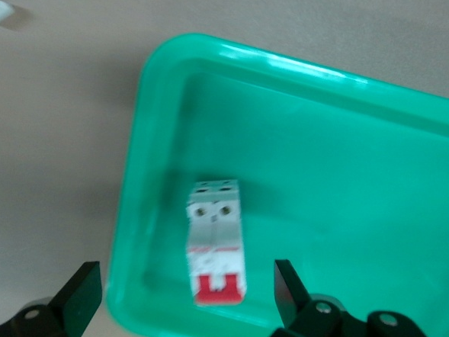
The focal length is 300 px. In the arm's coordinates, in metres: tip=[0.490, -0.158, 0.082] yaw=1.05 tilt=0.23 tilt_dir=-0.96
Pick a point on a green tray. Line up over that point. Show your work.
Green tray: at (336, 155)
Where the gripper would land: (193, 239)
Gap right in the image ≈ 0.103 m
Gap up in the image ≈ 0.038 m
Image right, in the arm's axes = (cos(yaw), sin(yaw)) = (cos(1.05), sin(1.05)) = (0.498, 0.867)
Image up, in the arm's axes = (-sin(yaw), cos(yaw)) = (-0.867, 0.498)
Move = gap right × image right + gap up × image up = 0.103 × (0.498, 0.867) + 0.038 × (-0.867, 0.498) = (0.018, 0.108) m
Target = tip + move = (0.490, -0.158) + (0.018, 0.108) = (0.508, -0.050) m
Length of the move = √(0.018² + 0.108²) = 0.109 m
Lined up to begin with (within 0.02 m)? 0.109 ≥ 0.02, so no
